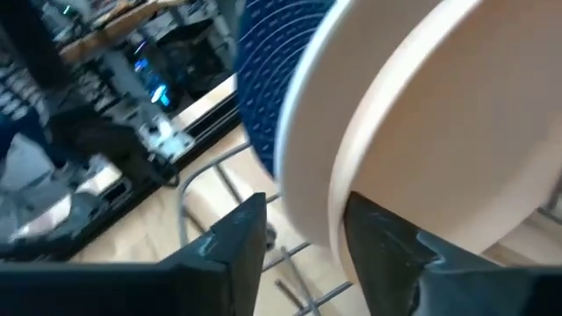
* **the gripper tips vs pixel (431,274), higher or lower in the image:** Higher
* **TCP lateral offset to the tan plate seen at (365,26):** Right by 1.8 cm
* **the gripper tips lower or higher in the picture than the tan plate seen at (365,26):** Lower
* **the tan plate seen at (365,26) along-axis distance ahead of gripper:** 1.0 cm
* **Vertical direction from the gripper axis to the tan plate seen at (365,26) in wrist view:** Up
